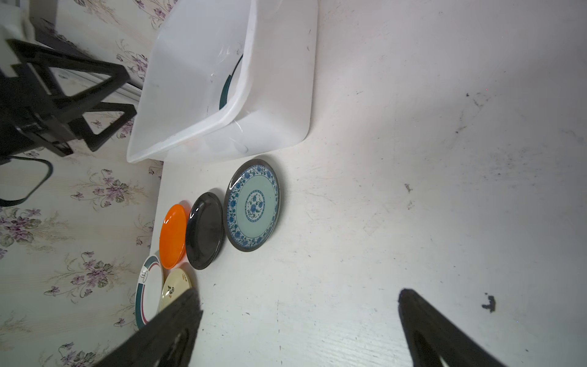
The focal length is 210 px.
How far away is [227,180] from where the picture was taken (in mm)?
454

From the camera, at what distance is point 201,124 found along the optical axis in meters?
0.246

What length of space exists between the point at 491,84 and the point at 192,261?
0.542 m

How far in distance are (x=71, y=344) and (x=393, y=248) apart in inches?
32.67

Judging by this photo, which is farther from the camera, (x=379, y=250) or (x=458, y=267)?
(x=379, y=250)

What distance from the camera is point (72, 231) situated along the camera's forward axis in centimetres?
57.6

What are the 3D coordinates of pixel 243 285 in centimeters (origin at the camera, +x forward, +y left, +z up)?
(35.6, 8.9, -16.7)

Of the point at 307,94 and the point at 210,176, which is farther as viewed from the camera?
the point at 210,176

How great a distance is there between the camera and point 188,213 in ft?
1.762

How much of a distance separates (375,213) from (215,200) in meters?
0.333

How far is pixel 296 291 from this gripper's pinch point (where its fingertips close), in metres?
0.215

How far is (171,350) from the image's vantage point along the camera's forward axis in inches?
3.29

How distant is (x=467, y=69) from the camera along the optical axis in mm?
213

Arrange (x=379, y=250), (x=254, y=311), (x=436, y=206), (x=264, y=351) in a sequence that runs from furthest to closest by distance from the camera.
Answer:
(x=254, y=311)
(x=264, y=351)
(x=379, y=250)
(x=436, y=206)

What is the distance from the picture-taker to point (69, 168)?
1.941 feet

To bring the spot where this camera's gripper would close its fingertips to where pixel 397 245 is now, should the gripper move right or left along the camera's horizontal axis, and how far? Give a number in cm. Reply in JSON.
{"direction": "right", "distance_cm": 10.9}

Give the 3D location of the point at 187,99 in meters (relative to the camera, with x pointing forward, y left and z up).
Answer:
(0.563, 0.296, 0.210)

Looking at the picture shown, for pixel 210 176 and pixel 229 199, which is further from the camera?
pixel 210 176

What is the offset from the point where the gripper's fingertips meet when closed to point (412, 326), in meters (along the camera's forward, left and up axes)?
(-0.014, -0.046, -0.003)

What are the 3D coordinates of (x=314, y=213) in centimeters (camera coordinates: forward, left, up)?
(29.5, -2.8, -4.2)

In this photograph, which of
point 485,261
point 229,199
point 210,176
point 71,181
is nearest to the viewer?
point 485,261

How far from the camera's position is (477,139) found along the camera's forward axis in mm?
197

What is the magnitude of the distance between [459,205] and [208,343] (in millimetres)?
456

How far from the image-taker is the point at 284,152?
0.359 meters

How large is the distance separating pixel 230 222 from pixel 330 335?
0.246 meters

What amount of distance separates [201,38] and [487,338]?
0.675 metres

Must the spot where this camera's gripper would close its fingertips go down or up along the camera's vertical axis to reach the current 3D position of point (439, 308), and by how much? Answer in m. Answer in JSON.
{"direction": "down", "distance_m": 0.059}
